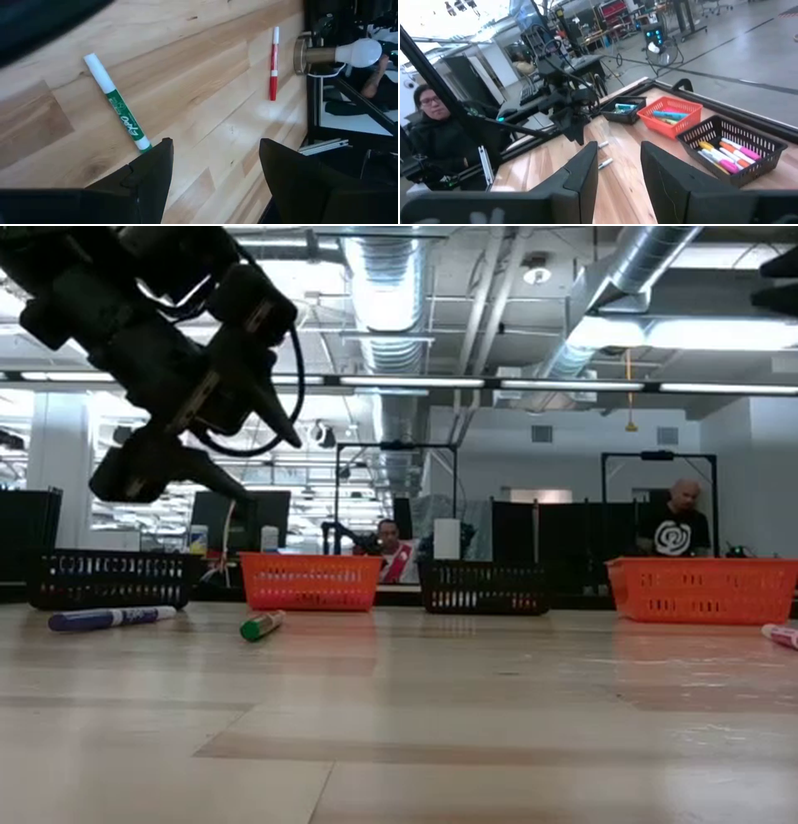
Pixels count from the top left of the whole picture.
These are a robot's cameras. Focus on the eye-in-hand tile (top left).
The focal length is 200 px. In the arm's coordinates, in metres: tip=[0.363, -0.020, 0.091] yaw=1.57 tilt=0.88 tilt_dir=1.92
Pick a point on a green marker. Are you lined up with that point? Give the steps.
Green marker: pixel (118, 110)
Where the gripper would land if lowered straight down: (129, 130)
Gap right in the image ≈ -0.009 m
Gap up in the image ≈ 0.018 m
Image right, in the arm's axes = (cos(yaw), sin(yaw)) = (cos(1.57), sin(1.57)) = (0.001, 1.000)
Image up, in the arm's axes = (-sin(yaw), cos(yaw)) = (-1.000, 0.001)
Move = gap right × image right + gap up × image up = -0.009 × (0.001, 1.000) + 0.018 × (-1.000, 0.001) = (-0.018, -0.009) m
Target = tip + move = (0.363, -0.020) + (-0.018, -0.009) = (0.345, -0.029) m
Distance to move = √((-0.018)² + (-0.009)²) = 0.02012 m
Lined up (within 0.02 m)? 0.02012 ≥ 0.02, so no
